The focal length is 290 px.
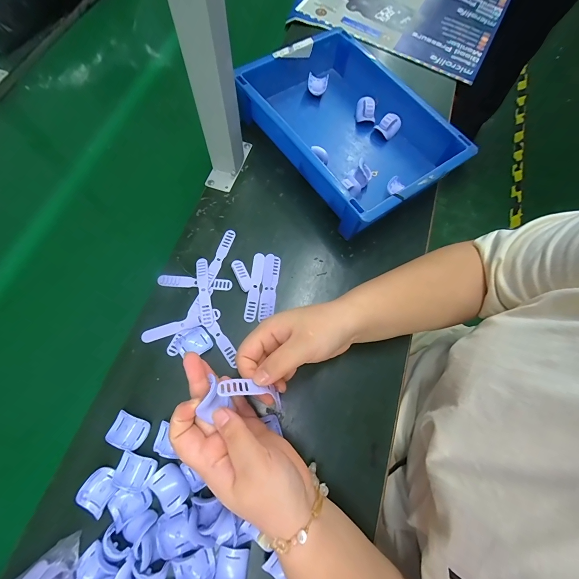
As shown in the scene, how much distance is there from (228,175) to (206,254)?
0.132 meters

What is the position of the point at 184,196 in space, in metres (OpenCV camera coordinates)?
(-0.321, -0.286, 0.887)

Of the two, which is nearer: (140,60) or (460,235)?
(140,60)

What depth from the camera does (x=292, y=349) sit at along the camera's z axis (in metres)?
0.249

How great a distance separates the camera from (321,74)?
1.643ft

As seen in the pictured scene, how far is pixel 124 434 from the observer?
0.310m

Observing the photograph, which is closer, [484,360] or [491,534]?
[491,534]

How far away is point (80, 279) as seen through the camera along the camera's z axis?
31.42 inches

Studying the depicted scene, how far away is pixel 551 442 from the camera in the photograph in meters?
0.195

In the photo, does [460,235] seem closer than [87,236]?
No

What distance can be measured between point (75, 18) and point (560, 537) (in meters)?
1.017

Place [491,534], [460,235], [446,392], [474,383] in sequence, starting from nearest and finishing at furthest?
[491,534]
[474,383]
[446,392]
[460,235]

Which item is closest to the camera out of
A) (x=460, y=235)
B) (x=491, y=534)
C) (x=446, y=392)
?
(x=491, y=534)

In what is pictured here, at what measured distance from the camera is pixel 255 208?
422 millimetres

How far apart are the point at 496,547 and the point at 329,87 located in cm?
60.3

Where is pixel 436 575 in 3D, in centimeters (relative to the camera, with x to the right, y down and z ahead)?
(11.2, 21.8, 22.0)

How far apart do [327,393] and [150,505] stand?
8.36 inches

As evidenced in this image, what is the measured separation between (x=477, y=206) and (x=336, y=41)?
4.088 feet

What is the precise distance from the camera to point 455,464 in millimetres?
241

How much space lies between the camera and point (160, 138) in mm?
810

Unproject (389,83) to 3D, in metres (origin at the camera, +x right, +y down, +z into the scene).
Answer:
(0.156, -0.322, 0.453)

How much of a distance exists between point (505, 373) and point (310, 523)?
191mm

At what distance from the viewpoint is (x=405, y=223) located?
0.427m
